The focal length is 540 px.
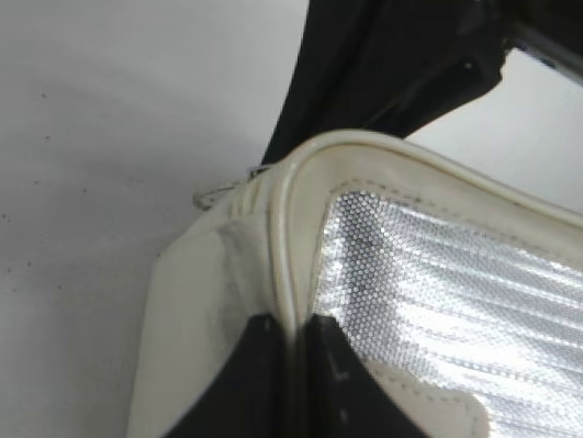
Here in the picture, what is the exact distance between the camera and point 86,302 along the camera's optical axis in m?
0.250

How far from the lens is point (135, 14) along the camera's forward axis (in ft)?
0.897

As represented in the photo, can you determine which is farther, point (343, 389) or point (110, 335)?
point (110, 335)

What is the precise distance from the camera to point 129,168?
26.3cm

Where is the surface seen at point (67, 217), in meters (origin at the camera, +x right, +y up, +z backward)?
(-0.105, 0.001, -0.252)

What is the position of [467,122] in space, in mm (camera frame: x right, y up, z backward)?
(105, 58, -327)

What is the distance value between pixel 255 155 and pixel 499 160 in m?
0.151

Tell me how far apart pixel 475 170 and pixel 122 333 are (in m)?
0.218

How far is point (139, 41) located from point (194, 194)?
83 mm

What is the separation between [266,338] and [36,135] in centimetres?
19.7

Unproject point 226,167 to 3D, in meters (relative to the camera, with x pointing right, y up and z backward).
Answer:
(-0.033, 0.027, -0.277)

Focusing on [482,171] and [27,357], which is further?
[482,171]

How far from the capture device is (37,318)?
24.3 centimetres

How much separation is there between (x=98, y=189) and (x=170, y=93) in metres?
0.061

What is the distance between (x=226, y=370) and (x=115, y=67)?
21.5 centimetres

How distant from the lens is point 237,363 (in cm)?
9.6

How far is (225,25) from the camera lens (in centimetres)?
28.7

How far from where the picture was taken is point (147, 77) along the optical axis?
271 millimetres

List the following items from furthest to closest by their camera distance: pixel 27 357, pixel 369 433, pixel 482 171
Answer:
1. pixel 482 171
2. pixel 27 357
3. pixel 369 433

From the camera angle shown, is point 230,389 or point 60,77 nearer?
point 230,389

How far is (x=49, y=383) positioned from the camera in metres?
0.241

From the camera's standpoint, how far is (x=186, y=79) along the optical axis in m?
0.277

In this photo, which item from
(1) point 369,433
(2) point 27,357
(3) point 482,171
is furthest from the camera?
(3) point 482,171
